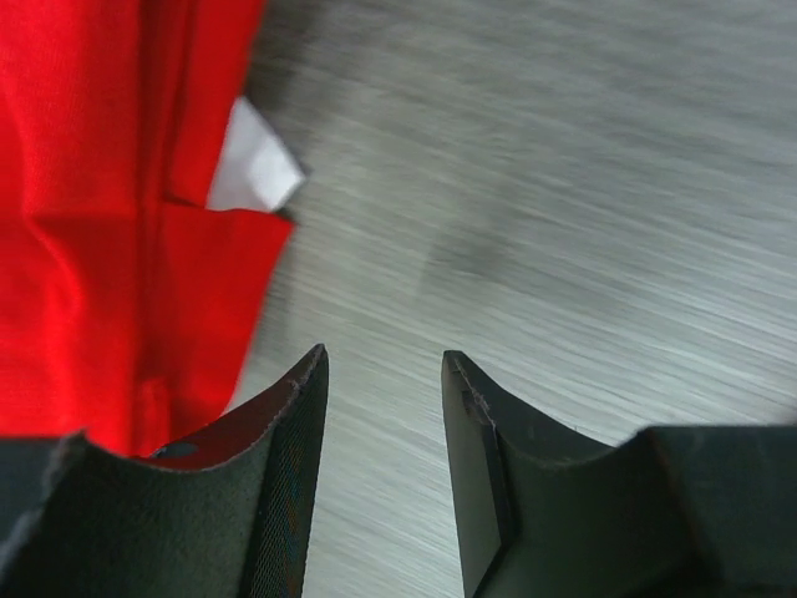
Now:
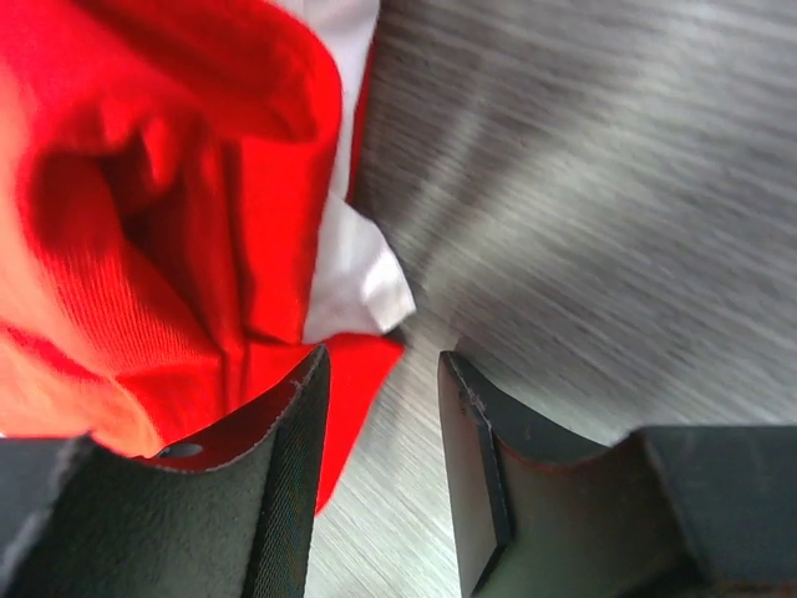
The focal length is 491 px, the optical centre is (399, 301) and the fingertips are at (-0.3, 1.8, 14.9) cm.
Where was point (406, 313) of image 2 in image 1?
[294, 189]
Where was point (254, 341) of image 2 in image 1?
[168, 203]
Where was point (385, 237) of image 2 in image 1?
[271, 125]
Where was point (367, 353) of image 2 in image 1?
[259, 230]
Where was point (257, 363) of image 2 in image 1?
[170, 224]
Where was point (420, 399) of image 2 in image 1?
[316, 274]
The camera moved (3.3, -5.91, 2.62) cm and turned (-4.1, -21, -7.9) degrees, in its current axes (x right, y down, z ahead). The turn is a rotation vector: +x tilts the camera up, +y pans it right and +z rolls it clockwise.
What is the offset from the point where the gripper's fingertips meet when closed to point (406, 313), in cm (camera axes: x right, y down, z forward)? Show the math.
Same point in image 1: (294, 189)
Lens distortion: small
Without the rotation = (294, 189) rotated by (4.1, 21, 7.9) degrees = (495, 151)
Parallax in y = 151 − 313 = -162 px
Pixels from centre = 151 − 301 = -150 px
Depth = (focal length × move down − pixels from centre × move ahead) ÷ parallax = (491 × (-5.91) − (-150) × 2.62) ÷ (-162) = (-2901.81 − (-393)) ÷ (-162) = -2508.81 ÷ (-162) = 15.5 cm
Right of the camera = (x − centre x) × depth ÷ focal length = (406 − 399) × 15.5 ÷ 491 = 0.2 cm
Down from the camera = (y − centre y) × depth ÷ focal length = (313 − 301) × 15.5 ÷ 491 = 0.4 cm
Offset = (right, down, depth) − fingertips = (0.2, 0.4, 15.5) − (-0.3, 1.8, 14.9) = (0.5, -1.4, 0.6) cm
If I closed now, would that point be between the fingertips? maybe
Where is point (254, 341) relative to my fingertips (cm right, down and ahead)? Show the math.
Same point in image 1: (168, 203)
Lens distortion: small
Without the rotation = (168, 203) rotated by (4.1, 21, 7.9) degrees = (377, 159)
Parallax in y = 159 − 341 = -182 px
Pixels from centre = 159 − 301 = -142 px
Depth = (focal length × move down − pixels from centre × move ahead) ÷ parallax = (491 × (-5.91) − (-142) × 2.62) ÷ (-182) = (-2901.81 − (-372.04)) ÷ (-182) = -2529.77 ÷ (-182) = 13.9 cm
Right of the camera = (x − centre x) × depth ÷ focal length = (254 − 399) × 13.9 ÷ 491 = -4.1 cm
Down from the camera = (y − centre y) × depth ÷ focal length = (341 − 301) × 13.9 ÷ 491 = 1.1 cm
Offset = (right, down, depth) − fingertips = (-4.1, 1.1, 13.9) − (-0.3, 1.8, 14.9) = (-3.8, -0.7, -1.0) cm
If I closed now, would that point be between the fingertips? maybe
